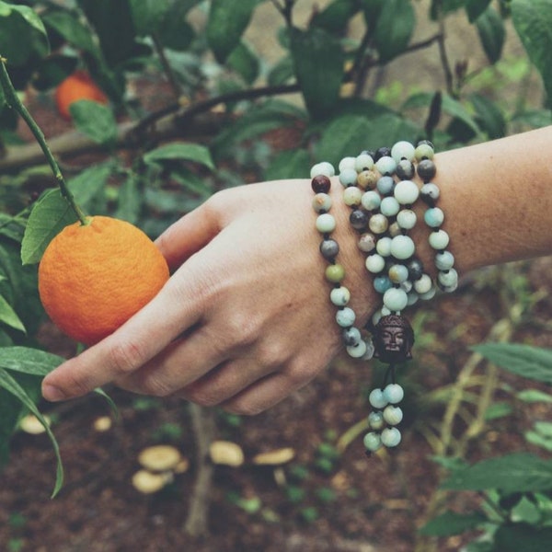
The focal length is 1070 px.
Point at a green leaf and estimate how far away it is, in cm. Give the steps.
Location: (318, 69)
Edge pixels: (312, 28), (325, 117)
Size in the image = √((325 - 312)² + (117 - 28)²) = 90 px
True size ≈ 5.5 cm
Depth = focal length · true size / size in the image = 1070 · 5.5 / 90 = 65.4 cm
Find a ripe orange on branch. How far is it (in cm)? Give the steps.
Location: (98, 277)
Edge pixels: (49, 315), (149, 238)
Size in the image = √((149 - 49)² + (315 - 238)²) = 126 px
True size ≈ 5.5 cm
Depth = focal length · true size / size in the image = 1070 · 5.5 / 126 = 46.7 cm
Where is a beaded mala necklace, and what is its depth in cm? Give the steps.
Location: (388, 262)
Edge pixels: (388, 149), (388, 444)
Size in the image = 444 - 149 = 295 px
True size ≈ 13.6 cm
Depth = focal length · true size / size in the image = 1070 · 13.6 / 295 = 49.3 cm
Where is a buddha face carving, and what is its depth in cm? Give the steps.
Location: (393, 339)
Edge pixels: (393, 315), (394, 362)
Size in the image = √((394 - 393)² + (362 - 315)²) = 47 px
True size ≈ 2.1 cm
Depth = focal length · true size / size in the image = 1070 · 2.1 / 47 = 47.8 cm
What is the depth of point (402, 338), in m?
0.486
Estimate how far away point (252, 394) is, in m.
0.518
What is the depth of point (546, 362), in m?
0.603
